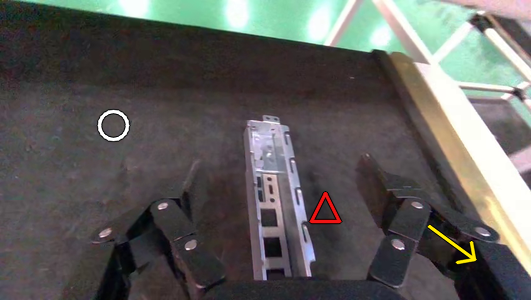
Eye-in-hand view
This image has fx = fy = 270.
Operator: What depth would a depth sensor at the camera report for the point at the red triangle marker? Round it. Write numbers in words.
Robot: Twenty-four centimetres.
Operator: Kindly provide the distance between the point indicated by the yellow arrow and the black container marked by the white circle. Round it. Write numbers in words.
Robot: Twenty-three centimetres.
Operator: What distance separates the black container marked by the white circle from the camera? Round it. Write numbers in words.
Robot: Twenty-one centimetres.
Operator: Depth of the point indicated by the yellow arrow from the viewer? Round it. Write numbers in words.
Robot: Nine centimetres.
